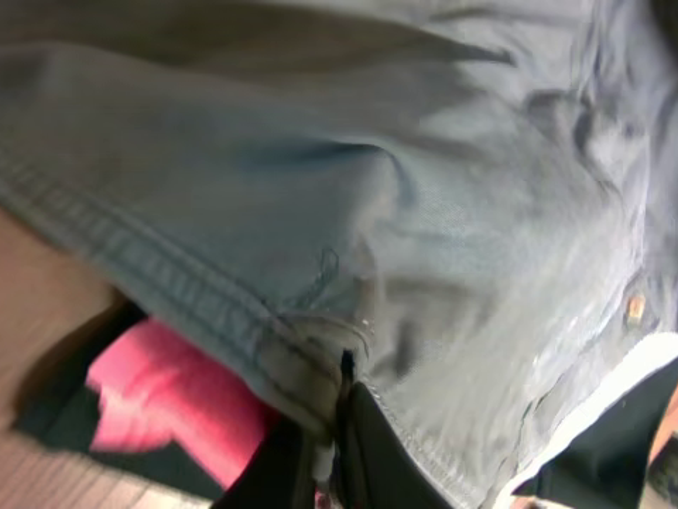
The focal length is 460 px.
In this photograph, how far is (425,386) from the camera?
0.879ft

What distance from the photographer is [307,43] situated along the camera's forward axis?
8.94 inches

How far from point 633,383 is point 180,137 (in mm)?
343

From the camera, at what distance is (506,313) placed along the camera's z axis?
10.93 inches

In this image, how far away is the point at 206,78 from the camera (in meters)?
0.209

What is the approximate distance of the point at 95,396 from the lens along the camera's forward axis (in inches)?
8.42

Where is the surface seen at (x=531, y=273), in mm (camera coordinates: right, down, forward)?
(115, 11, 277)

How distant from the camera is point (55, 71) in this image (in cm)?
19.1

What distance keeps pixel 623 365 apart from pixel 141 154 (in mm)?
337

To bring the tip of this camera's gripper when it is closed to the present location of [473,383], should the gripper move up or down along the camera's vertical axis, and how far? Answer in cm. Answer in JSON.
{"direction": "down", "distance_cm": 4.4}

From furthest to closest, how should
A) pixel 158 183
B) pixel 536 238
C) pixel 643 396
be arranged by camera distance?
pixel 643 396
pixel 536 238
pixel 158 183

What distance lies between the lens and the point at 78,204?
197 mm

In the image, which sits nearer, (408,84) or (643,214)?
(408,84)

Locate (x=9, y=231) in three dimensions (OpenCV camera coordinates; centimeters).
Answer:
(-14.6, -1.0, 19.6)

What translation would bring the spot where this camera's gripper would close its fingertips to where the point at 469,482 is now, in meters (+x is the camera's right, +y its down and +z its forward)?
(0.086, 0.111, 0.198)

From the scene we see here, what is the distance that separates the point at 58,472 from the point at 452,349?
0.215m

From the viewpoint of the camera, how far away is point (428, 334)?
26.3cm

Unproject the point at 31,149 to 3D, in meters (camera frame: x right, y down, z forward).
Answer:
(-0.133, -0.046, 0.193)

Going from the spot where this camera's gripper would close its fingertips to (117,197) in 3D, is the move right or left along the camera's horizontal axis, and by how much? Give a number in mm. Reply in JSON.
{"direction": "left", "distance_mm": 95}

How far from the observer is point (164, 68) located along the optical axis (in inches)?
8.03

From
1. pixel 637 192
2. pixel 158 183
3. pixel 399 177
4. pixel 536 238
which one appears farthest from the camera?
pixel 637 192

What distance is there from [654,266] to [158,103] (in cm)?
32.7

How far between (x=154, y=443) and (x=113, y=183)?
0.404 ft

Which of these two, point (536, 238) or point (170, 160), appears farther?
point (536, 238)

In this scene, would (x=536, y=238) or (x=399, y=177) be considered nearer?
(x=399, y=177)

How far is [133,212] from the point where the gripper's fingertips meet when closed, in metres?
0.149
